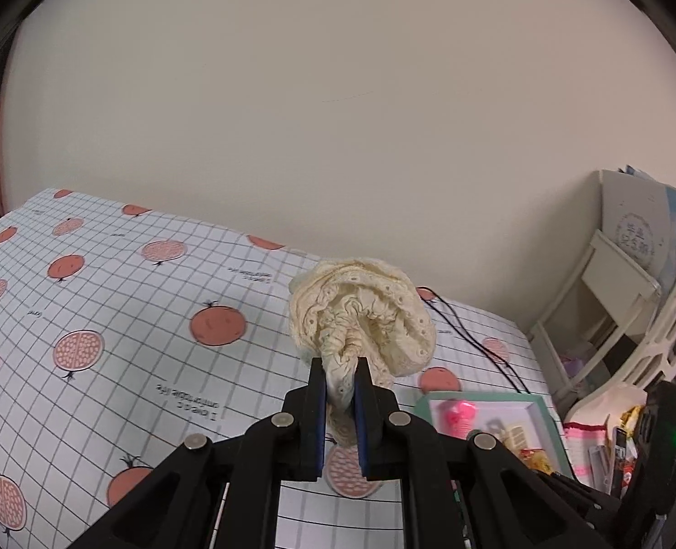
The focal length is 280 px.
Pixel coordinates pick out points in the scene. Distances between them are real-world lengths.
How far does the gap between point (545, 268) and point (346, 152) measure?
49.1 centimetres

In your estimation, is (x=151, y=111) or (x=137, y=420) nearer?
(x=137, y=420)

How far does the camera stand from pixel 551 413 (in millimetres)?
328

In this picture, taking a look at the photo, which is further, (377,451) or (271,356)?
(271,356)

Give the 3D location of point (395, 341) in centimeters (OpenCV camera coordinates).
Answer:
(2.5, 2.9, 11.8)

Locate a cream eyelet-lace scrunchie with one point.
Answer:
[360, 326]

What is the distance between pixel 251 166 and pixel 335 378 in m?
0.46

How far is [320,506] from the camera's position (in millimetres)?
174

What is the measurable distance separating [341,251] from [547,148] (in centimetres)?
46.1

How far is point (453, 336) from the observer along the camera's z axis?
42.3cm

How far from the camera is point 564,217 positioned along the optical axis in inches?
17.11

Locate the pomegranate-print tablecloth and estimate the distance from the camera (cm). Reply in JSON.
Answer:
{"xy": [109, 309], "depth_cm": 25.9}

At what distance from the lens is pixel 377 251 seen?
52.9 cm

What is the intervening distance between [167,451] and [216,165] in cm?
46.8

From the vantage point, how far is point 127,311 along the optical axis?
0.27m

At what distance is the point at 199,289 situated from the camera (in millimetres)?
340

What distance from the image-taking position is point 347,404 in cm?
10.3

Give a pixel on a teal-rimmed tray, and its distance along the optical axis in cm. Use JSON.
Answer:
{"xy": [547, 418], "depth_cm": 28.6}

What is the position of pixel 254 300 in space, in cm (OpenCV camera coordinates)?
(-11.0, 3.4, 35.6)

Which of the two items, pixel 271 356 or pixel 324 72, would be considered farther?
pixel 324 72
